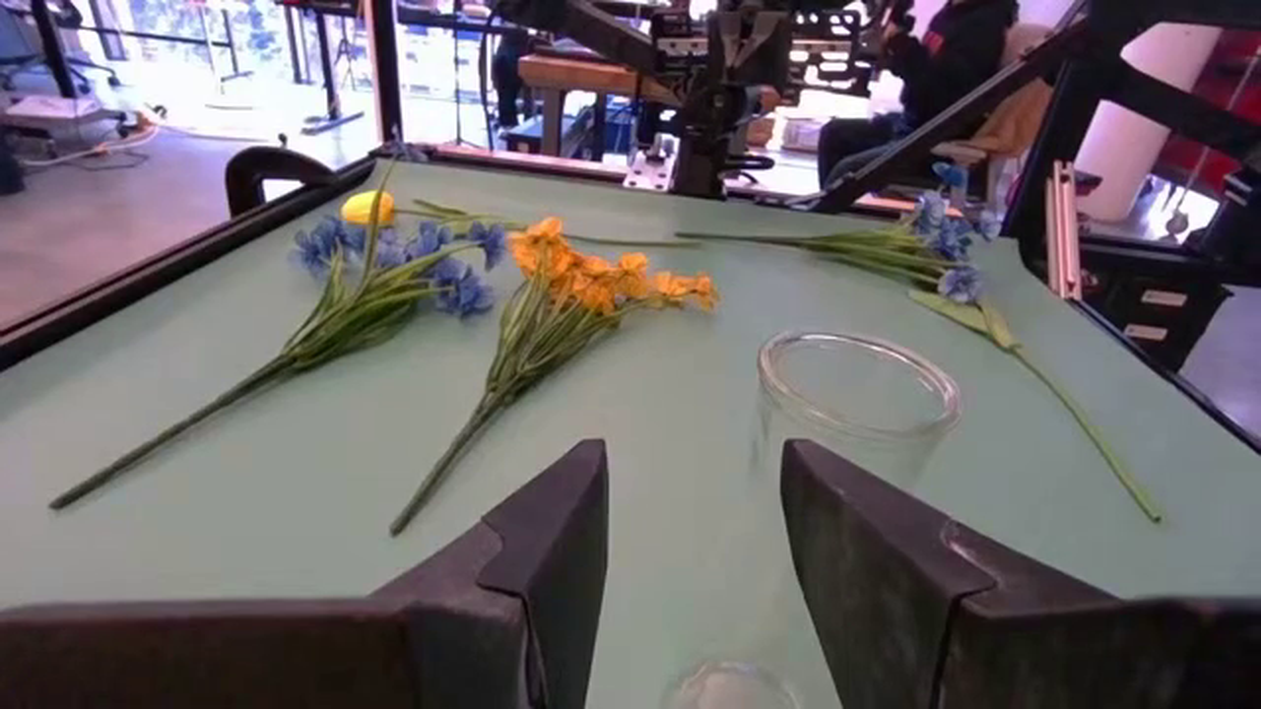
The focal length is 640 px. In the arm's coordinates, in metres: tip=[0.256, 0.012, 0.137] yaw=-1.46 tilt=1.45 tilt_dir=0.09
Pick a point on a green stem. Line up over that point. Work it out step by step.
Green stem: pixel (493, 402)
Going straight down, the gripper lands: below the image
Error right in the image: about -0.076 m
Error up in the image: about 0.217 m
Image right, in the arm's axes = (cos(yaw), sin(yaw)) = (cos(-1.46), sin(-1.46)) = (0.111, -0.994)
Image up, in the arm's axes = (-sin(yaw), cos(yaw)) = (0.994, 0.111)
Move = error right * image right + error up * image up = -0.076 * (0.111, -0.994) + 0.217 * (0.994, 0.111) = (0.207, 0.100) m
Goal = tip + move = (0.256, 0.012) + (0.207, 0.100) = (0.463, 0.112) m
Length of the move = sqrt(0.207^2 + 0.100^2) = 0.230 m
Already lined up (within 0.02 m)? 0.230 >= 0.02, so no
